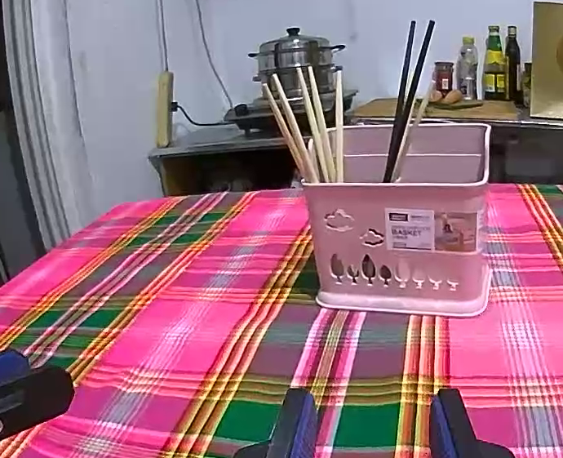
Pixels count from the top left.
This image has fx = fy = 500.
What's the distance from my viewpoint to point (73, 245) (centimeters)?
71 cm

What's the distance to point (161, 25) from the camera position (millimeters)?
1528 mm

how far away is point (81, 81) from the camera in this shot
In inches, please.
50 in

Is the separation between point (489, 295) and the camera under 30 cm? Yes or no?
no

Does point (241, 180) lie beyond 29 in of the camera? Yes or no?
yes

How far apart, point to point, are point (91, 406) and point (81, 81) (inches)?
46 in

